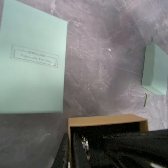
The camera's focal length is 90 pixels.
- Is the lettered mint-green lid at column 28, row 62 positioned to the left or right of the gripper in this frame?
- Left, that's it.
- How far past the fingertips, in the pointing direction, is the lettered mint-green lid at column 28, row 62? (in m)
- About 0.008 meters, forward only.
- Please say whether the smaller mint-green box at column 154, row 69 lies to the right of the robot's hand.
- Yes.
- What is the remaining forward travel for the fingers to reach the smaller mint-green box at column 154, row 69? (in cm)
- 9.8 centimeters ahead.
